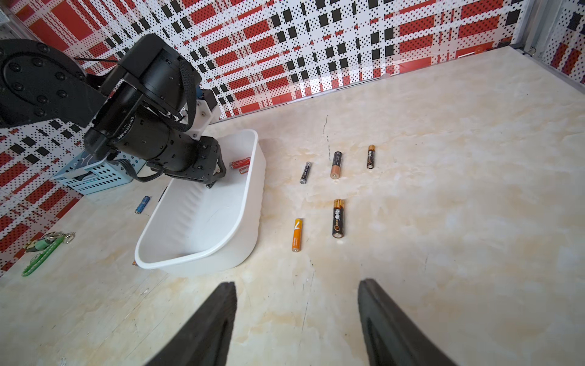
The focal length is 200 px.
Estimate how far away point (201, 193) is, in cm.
39.8
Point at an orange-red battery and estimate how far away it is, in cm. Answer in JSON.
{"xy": [299, 220], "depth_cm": 28.8}
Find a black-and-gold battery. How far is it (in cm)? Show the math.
Location: (338, 203)
Edge pixels: (337, 238), (338, 199)
Apparent size = √((338 - 337)² + (238 - 199)²) = 39 px
Physical size ≈ 5.1 cm
Depth = focal length × physical size / apparent size = 200 × 5.1 / 39 = 26.2 cm
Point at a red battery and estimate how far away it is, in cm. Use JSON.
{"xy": [236, 164], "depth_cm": 42.6}
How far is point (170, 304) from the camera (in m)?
0.275
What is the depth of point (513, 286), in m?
0.178
